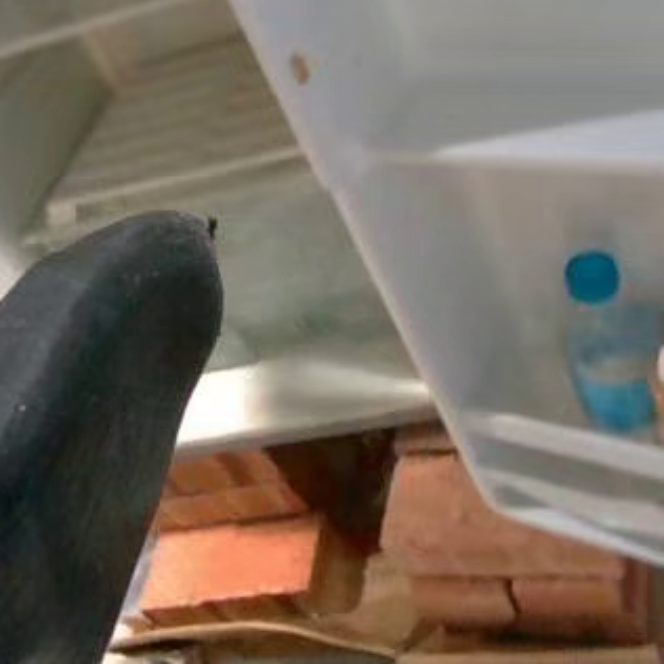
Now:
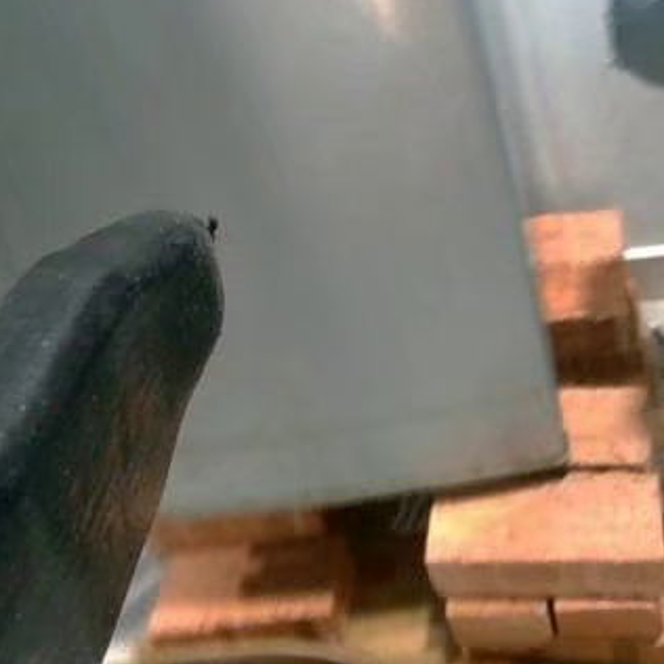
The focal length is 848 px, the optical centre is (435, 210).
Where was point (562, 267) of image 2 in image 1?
hidden
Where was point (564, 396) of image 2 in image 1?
hidden
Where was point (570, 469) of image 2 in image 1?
hidden
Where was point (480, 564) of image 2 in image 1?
[435, 547]
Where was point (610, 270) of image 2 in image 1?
hidden
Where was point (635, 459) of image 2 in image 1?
hidden
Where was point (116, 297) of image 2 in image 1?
on the gripper
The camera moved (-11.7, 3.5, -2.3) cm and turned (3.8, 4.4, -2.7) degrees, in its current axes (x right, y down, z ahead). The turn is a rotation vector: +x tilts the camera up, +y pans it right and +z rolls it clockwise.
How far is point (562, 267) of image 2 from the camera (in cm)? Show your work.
Match in image 1: hidden, so can't triangulate
Depth ≈ 103.3 cm
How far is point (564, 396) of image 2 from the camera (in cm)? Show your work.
Match in image 1: hidden, so can't triangulate
Depth ≈ 89.2 cm
